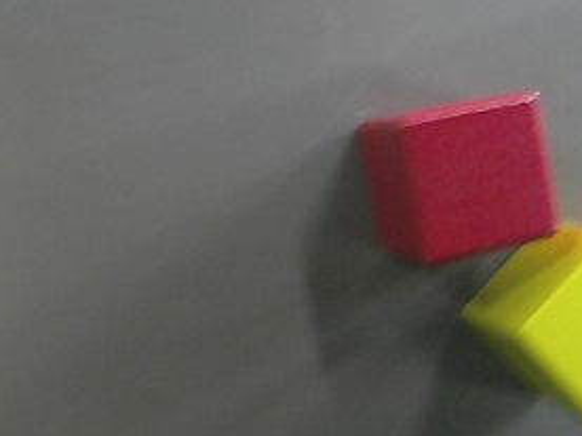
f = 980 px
(1) Would the red block go between two walls 0.03 metres apart?
Solution: Nope.
(2) How far from the camera would you say the red block is? [m] Roughly is fine.
Solution: 0.32 metres.
